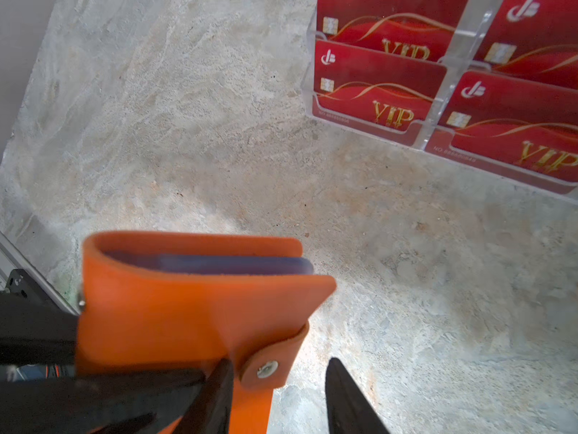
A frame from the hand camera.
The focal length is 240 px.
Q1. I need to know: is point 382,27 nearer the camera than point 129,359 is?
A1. No

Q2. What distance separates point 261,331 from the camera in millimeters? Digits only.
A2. 81

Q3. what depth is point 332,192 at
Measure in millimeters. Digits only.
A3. 213

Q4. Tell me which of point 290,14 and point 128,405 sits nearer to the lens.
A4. point 128,405

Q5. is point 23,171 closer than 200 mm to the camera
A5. No

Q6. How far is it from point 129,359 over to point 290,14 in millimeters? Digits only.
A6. 287

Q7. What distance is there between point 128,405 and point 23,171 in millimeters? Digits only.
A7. 479

